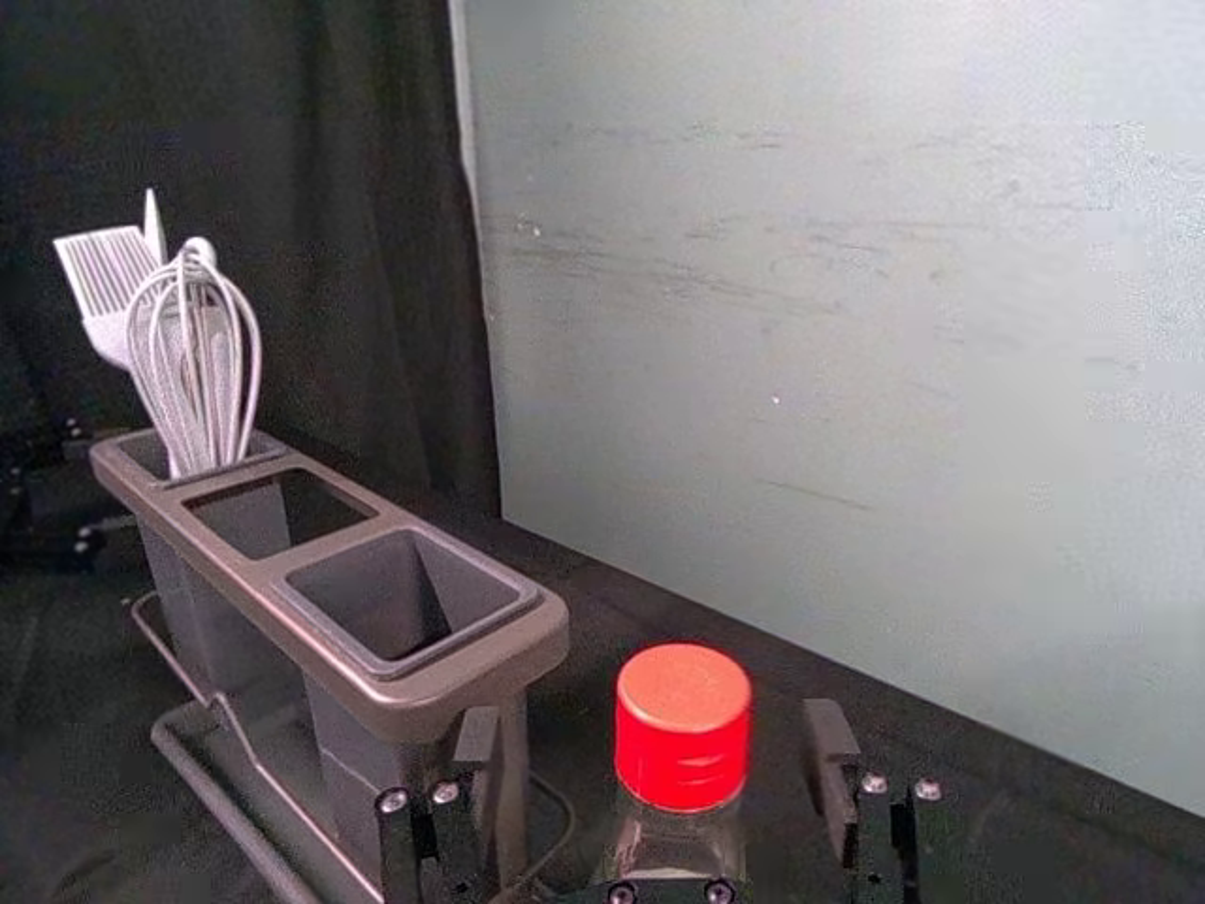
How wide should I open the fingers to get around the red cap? 1.1 in.
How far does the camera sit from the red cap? 6.2 in.
